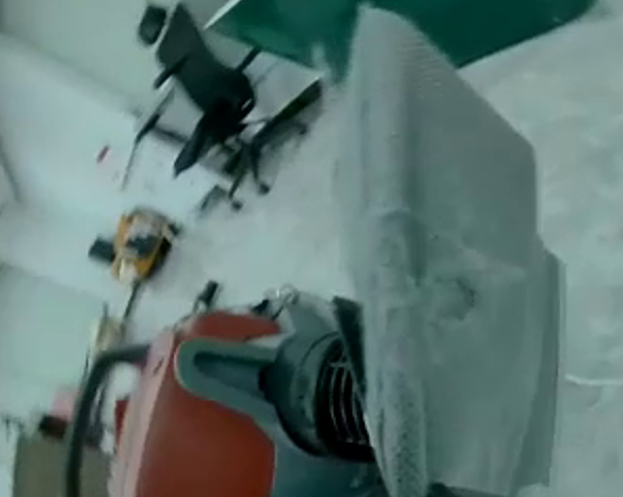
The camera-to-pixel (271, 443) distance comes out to 0.14 m.
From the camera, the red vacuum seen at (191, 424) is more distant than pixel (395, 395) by 0.05 m.
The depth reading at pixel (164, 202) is 2.81 m.
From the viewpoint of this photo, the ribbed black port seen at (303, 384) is 0.13 m away.
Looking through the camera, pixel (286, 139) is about 2.03 m away.
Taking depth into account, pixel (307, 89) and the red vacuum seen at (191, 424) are 2.11 m apart.
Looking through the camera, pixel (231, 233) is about 1.96 m away.
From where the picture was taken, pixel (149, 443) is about 0.13 m away.
